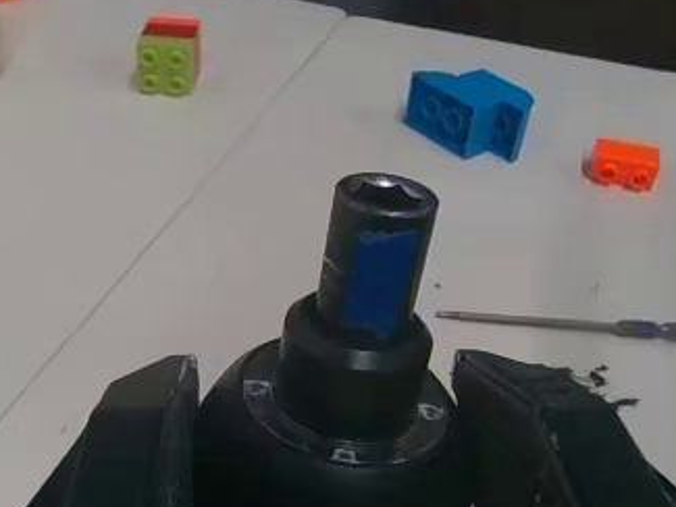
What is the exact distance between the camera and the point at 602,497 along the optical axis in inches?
2.63

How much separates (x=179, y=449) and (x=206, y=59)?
475 mm

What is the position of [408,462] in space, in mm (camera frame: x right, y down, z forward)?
(7, 21, 82)

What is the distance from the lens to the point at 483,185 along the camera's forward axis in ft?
1.405

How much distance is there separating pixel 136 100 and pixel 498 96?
0.666 feet

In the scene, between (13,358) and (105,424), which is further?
(13,358)

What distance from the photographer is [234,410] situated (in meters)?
0.084

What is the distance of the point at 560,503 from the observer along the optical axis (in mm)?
68

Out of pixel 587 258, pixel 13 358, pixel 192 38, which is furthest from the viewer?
pixel 192 38

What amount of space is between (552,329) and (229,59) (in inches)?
11.37

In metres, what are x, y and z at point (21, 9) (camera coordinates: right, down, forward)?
(-0.223, -0.173, 0.572)

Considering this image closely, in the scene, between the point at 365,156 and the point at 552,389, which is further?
the point at 365,156

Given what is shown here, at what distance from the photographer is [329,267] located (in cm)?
8.2

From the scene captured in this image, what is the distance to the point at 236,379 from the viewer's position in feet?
0.288

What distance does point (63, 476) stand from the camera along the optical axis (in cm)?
6.9

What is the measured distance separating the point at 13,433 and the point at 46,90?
267mm

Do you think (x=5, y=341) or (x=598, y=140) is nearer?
(x=5, y=341)

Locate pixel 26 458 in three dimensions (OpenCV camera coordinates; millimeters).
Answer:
(-105, 69, 264)

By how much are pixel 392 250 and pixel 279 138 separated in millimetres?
380

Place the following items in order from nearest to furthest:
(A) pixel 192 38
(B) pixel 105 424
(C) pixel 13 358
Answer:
(B) pixel 105 424 < (C) pixel 13 358 < (A) pixel 192 38

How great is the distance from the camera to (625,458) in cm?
7.2

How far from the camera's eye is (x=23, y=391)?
0.288 m
